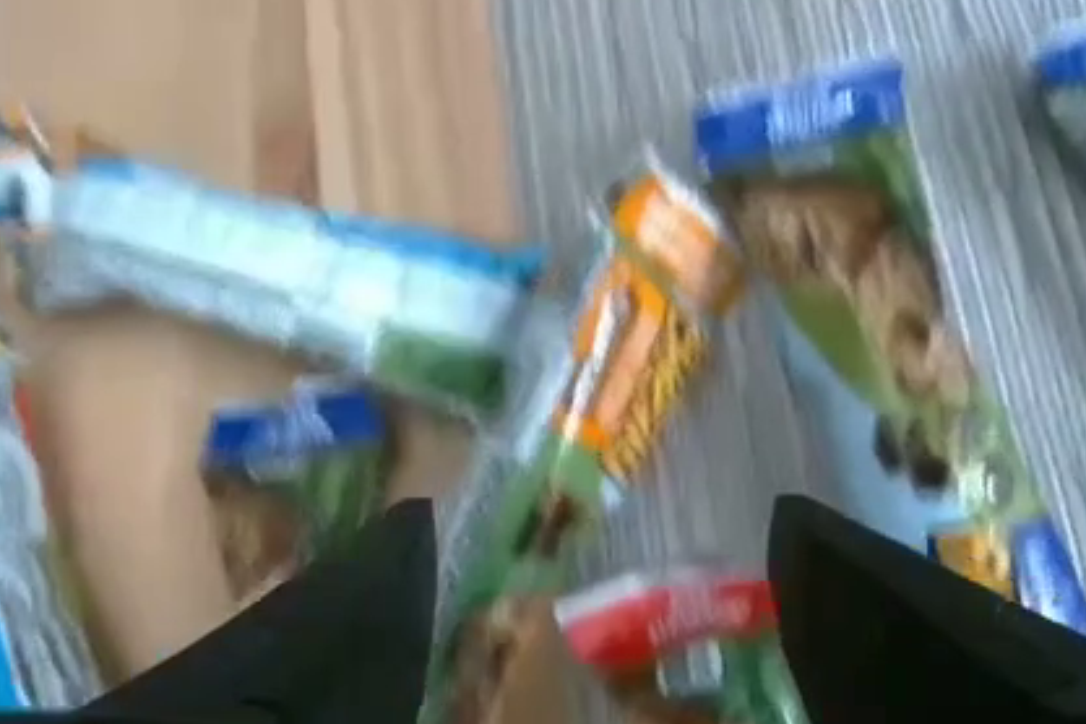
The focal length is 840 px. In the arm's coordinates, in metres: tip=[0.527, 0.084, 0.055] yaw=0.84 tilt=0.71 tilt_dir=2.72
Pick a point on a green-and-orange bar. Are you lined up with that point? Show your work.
Green-and-orange bar: at (574, 423)
Going straight down, the gripper lands at: (648, 562)
Error right in the image ≈ -0.010 m
Error up in the image ≈ 0.022 m
Image right, in the arm's axes = (cos(yaw), sin(yaw)) = (cos(0.84), sin(0.84)) = (0.667, 0.745)
Image up, in the arm's axes = (-sin(yaw), cos(yaw)) = (-0.745, 0.667)
Move = error right * image right + error up * image up = -0.010 * (0.667, 0.745) + 0.022 * (-0.745, 0.667) = (-0.023, 0.007) m
Target = tip + move = (0.527, 0.084) + (-0.023, 0.007) = (0.504, 0.091) m
Distance to move = sqrt((-0.023)^2 + 0.007^2) = 0.024 m
Lined up (within 0.02 m)? 0.024 >= 0.02, so no
